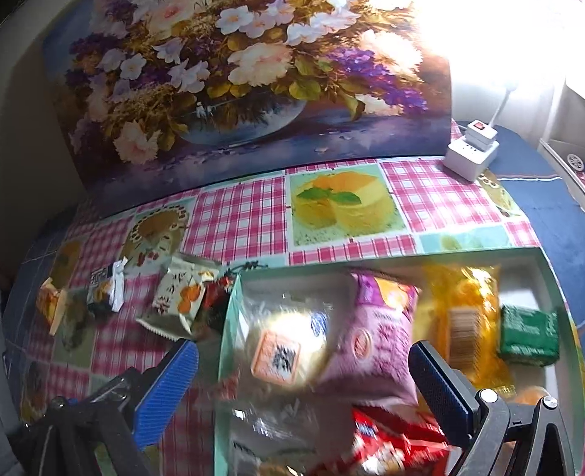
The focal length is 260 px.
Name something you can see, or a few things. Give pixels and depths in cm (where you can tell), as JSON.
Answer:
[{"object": "purple packet", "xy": [375, 339], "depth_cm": 13.6}, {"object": "yellow packet", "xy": [467, 318], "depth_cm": 13.0}, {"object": "white power adapter", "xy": [473, 152], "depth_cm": 25.7}, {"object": "mint-rimmed tray", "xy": [230, 326], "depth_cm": 18.1}, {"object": "large flower painting", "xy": [247, 77], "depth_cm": 26.4}, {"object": "clear bun packet", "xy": [284, 347]}]

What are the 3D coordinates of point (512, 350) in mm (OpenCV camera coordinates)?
(161, 77, 119)

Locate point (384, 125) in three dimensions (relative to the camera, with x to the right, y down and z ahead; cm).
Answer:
(11.7, -14.8, 29.3)

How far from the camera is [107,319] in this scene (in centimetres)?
23.8

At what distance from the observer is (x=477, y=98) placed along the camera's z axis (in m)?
0.34

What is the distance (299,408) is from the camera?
0.12 m

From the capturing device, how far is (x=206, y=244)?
0.28 metres

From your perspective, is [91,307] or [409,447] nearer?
[409,447]

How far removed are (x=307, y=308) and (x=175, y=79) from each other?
0.32 metres

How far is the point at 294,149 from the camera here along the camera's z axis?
0.32 m

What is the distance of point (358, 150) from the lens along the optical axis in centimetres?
31.6

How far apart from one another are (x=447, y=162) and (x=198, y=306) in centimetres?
34.2

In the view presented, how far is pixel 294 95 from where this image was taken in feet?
0.91

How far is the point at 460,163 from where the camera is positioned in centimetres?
26.5

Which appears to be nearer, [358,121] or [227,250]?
[227,250]

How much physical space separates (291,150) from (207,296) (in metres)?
0.21

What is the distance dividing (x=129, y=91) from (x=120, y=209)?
0.20 metres

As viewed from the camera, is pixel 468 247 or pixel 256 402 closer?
pixel 256 402
